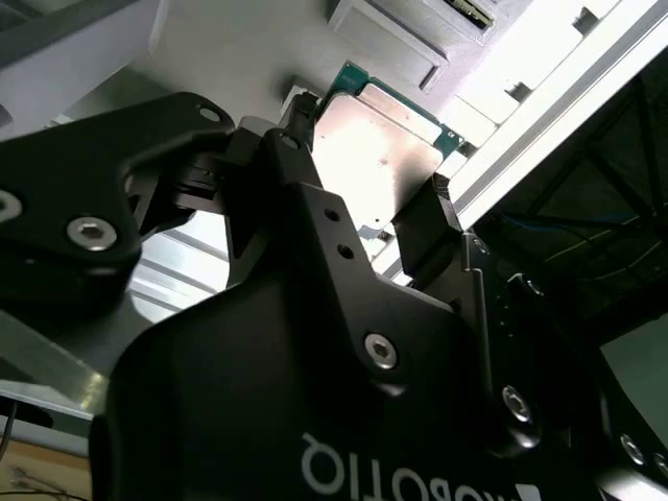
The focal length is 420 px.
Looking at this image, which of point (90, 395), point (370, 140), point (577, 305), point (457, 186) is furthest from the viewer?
point (577, 305)

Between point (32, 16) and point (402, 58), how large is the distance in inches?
6.79

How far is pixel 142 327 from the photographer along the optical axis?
0.069 m

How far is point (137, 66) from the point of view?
208 mm

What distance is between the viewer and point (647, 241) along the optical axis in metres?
1.315

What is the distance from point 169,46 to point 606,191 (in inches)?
52.19

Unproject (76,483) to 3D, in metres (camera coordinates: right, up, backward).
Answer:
(-0.578, -0.532, -0.926)

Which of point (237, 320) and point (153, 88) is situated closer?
point (237, 320)

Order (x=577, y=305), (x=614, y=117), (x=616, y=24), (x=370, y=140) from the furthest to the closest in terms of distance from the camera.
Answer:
(x=577, y=305), (x=614, y=117), (x=616, y=24), (x=370, y=140)

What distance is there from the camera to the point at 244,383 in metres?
0.062

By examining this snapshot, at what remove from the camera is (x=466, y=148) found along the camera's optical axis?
0.244 m

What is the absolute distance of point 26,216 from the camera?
0.061m

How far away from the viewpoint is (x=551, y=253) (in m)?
1.358

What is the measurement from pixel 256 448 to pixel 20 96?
0.108m

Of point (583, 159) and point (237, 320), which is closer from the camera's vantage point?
point (237, 320)

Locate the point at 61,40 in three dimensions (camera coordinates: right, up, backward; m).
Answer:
(-0.079, 0.061, -0.120)

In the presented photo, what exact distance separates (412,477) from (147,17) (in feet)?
0.664

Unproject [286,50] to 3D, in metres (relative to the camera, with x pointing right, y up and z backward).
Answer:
(-0.022, 0.098, -0.203)

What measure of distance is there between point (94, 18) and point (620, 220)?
4.848ft

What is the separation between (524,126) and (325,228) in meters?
0.191

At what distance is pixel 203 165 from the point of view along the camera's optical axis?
0.353ft

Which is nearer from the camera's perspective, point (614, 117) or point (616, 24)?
point (616, 24)

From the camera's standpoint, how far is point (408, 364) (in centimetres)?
7.1
